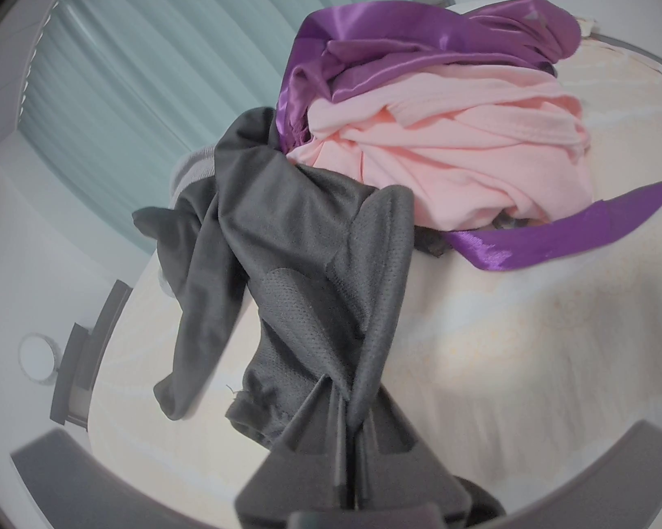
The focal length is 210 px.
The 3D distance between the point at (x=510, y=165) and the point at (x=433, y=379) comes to 9.0 centimeters.
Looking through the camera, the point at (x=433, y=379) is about 7.1 centimeters away.
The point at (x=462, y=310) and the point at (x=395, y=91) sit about 11.1 centimeters from each other.
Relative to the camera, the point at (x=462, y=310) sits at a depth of 7.8 centimeters.
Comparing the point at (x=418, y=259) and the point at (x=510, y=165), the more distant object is the point at (x=418, y=259).
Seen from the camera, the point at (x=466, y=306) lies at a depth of 7.8 centimeters.
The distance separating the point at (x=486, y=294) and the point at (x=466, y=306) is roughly 1.0 centimeters.
